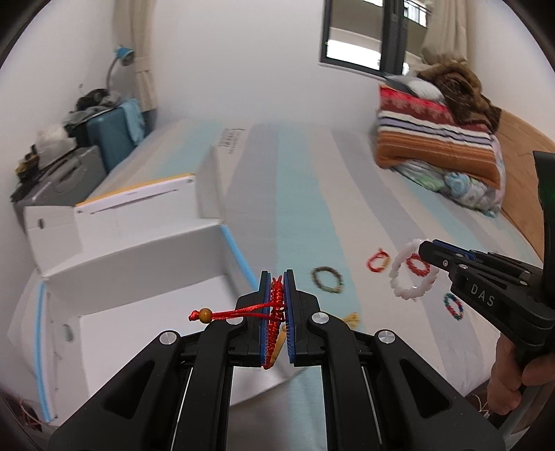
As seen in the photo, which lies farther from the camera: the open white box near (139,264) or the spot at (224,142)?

spot at (224,142)

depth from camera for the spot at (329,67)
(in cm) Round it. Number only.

93

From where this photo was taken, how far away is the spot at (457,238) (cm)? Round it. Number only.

53

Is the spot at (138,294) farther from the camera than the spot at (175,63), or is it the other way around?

spot at (175,63)

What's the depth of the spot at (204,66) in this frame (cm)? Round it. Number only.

89

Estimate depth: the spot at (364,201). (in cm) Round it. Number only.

65

